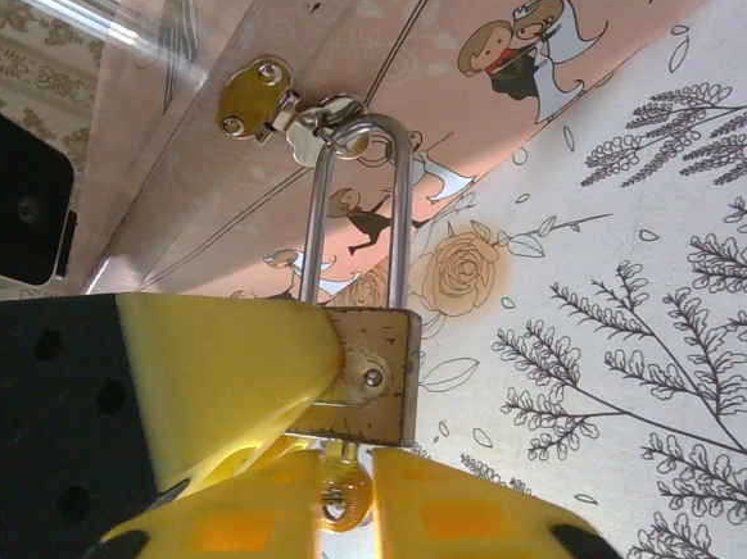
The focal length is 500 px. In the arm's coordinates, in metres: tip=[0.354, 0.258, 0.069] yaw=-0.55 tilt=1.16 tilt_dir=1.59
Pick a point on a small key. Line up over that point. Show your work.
Small key: pixel (343, 496)
Where the gripper would land: (346, 475)
Offset right in the image ≈ -0.004 m
Offset up in the image ≈ -0.003 m
Image right, in the arm's axes = (cos(yaw), sin(yaw)) = (cos(-0.55), sin(-0.55)) = (0.853, -0.523)
Image up, in the arm's axes = (-sin(yaw), cos(yaw)) = (0.523, 0.853)
Move = offset right × image right + offset up × image up = -0.004 × (0.853, -0.523) + (-0.003) × (0.523, 0.853) = (-0.005, 0.000) m
Target = tip + move = (0.354, 0.258) + (-0.005, 0.000) = (0.349, 0.258) m
Length of the move = √((-0.005)² + 0.000²) = 0.005 m
Lined up before the move (within 0.02 m)? 0.005 < 0.02, so yes
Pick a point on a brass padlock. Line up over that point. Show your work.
Brass padlock: pixel (369, 375)
Where the gripper would land: (346, 475)
Offset right in the image ≈ 0.007 m
Offset up in the image ≈ 0.018 m
Image right, in the arm's axes = (cos(yaw), sin(yaw)) = (cos(-0.55), sin(-0.55)) = (0.853, -0.523)
Image up, in the arm's axes = (-sin(yaw), cos(yaw)) = (0.523, 0.853)
Move = offset right × image right + offset up × image up = 0.007 × (0.853, -0.523) + 0.018 × (0.523, 0.853) = (0.015, 0.012) m
Target = tip + move = (0.354, 0.258) + (0.015, 0.012) = (0.369, 0.270) m
Length of the move = √(0.015² + 0.012²) = 0.019 m
Lined up before the move (within 0.02 m)? 0.019 < 0.02, so yes
